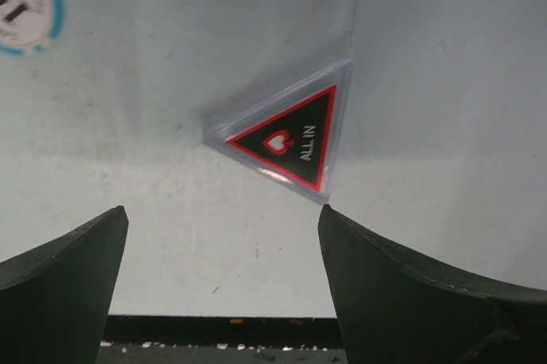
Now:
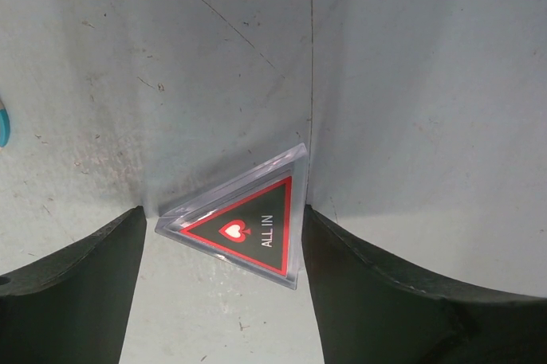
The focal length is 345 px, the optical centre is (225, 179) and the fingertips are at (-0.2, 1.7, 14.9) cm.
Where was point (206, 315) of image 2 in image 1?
[226, 240]
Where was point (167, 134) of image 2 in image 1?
[217, 37]
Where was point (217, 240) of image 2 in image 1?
[260, 152]
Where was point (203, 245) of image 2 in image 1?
[247, 157]
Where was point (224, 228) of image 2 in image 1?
[268, 140]
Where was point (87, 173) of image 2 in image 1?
[132, 76]
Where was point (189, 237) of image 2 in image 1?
[235, 148]
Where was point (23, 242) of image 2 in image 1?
[53, 152]
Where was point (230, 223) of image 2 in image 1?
[275, 134]
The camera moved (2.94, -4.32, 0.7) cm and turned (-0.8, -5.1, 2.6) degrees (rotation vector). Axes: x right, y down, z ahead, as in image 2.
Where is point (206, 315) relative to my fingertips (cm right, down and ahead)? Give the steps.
Same point in image 1: (226, 240)
Lens distortion: small
Corrected for the turn = (226, 240) rotated by (0.8, 5.1, -2.6) degrees = (259, 235)
Disparity in y = 235 - 315 = -80 px
Pixels from centre = 235 - 179 = 56 px
Depth = (focal length · move down - pixels from centre · move ahead) / disparity = (345 · (-4.32) - 56 · 0.7) / (-80) = (-1490.4 - 39.2) / (-80) = -1529.6 / (-80) = 19.1 cm
Right of the camera = (x - centre x) · depth / focal length = (206 - 225) · 19.1 / 345 = -1.1 cm
Down from the camera = (y - centre y) · depth / focal length = (315 - 179) · 19.1 / 345 = 7.5 cm
From the fingertips = (right, down, depth) - fingertips = (-1.1, 7.5, 19.1) - (-0.2, 1.7, 14.9) = (-0.9, 5.8, 4.2) cm
Between the fingers? no
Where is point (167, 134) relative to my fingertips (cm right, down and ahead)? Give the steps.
Same point in image 1: (217, 37)
Lens distortion: small
Corrected for the turn = (217, 37) rotated by (0.8, 5.1, -2.6) degrees = (241, 31)
Disparity in y = 31 - 134 = -103 px
Pixels from centre = 31 - 179 = -148 px
Depth = (focal length · move down - pixels from centre · move ahead) / disparity = (345 · (-4.32) - (-148) · 0.7) / (-103) = (-1490.4 - (-103.6)) / (-103) = -1386.8 / (-103) = 13.5 cm
Right of the camera = (x - centre x) · depth / focal length = (167 - 225) · 13.5 / 345 = -2.3 cm
Down from the camera = (y - centre y) · depth / focal length = (134 - 179) · 13.5 / 345 = -1.8 cm
From the fingertips = (right, down, depth) - fingertips = (-2.3, -1.8, 13.5) - (-0.2, 1.7, 14.9) = (-2.1, -3.5, -1.4) cm
Between the fingers? no
